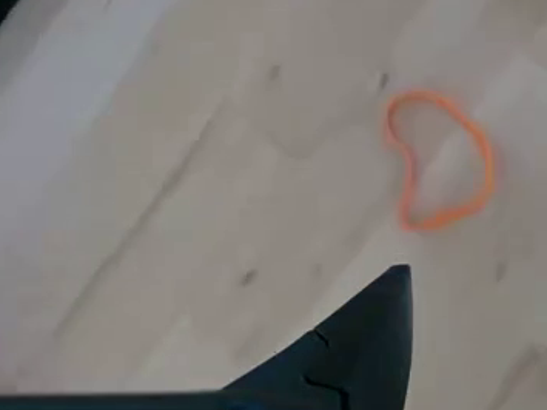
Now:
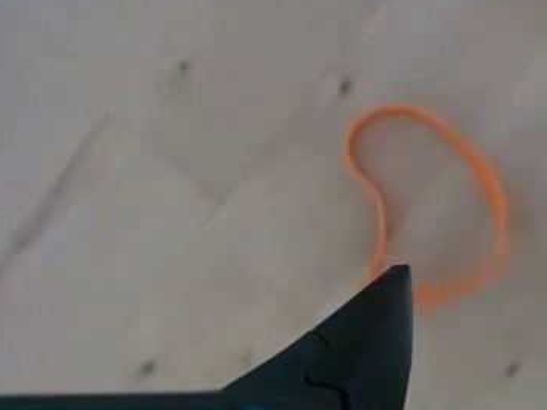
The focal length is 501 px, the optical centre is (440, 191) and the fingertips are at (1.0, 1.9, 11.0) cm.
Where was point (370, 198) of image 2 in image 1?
[402, 155]
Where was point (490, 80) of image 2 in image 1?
[482, 73]
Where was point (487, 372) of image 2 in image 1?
[482, 272]
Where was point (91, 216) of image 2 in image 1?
[210, 173]
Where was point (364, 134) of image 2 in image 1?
[397, 112]
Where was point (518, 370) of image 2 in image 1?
[505, 270]
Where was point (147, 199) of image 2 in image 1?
[248, 160]
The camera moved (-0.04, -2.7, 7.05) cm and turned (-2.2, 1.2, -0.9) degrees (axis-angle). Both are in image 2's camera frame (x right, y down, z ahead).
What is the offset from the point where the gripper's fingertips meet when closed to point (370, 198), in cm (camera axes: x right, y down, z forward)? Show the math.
Match in image 1: (402, 155)
Lens distortion: small
Corrected for the turn = (402, 155) rotated by (2.2, -1.2, 0.9) degrees = (392, 135)
Disparity in y = 135 − 198 = -63 px
Pixels from centre = 135 − 191 = -56 px
Depth = (focal length × move down − pixels from centre × move ahead) ÷ disparity = (501 × (-2.7) − (-56) × 7.05) ÷ (-63) = (-1352.7 − (-394.8)) ÷ (-63) = -957.9 ÷ (-63) = 15.2 cm
Right of the camera = (x − centre x) × depth ÷ focal length = (370 − 440) × 15.2 ÷ 501 = -2.1 cm
Down from the camera = (y − centre y) × depth ÷ focal length = (198 − 191) × 15.2 ÷ 501 = 0.2 cm
Offset = (right, down, depth) − fingertips = (-2.1, 0.2, 15.2) − (1.0, 1.9, 11.0) = (-3.1, -1.7, 4.2) cm
Between the fingers? no
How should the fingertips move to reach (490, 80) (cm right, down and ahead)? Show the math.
Match in image 1: (482, 73)
Lens distortion: small
Corrected for the turn = (482, 73) rotated by (2.2, -1.2, 0.9) degrees = (474, 53)
Disparity in y = 53 − 80 = -27 px
Pixels from centre = 53 − 191 = -138 px
Depth = (focal length × move down − pixels from centre × move ahead) ÷ disparity = (501 × (-2.7) − (-138) × 7.05) ÷ (-27) = (-1352.7 − (-972.9)) ÷ (-27) = -379.8 ÷ (-27) = 14.1 cm
Right of the camera = (x − centre x) × depth ÷ focal length = (490 − 440) × 14.1 ÷ 501 = 1.4 cm
Down from the camera = (y − centre y) × depth ÷ focal length = (80 − 191) × 14.1 ÷ 501 = -3.1 cm
Offset = (right, down, depth) − fingertips = (1.4, -3.1, 14.1) − (1.0, 1.9, 11.0) = (0.4, -5.0, 3.1) cm
Between the fingers? no
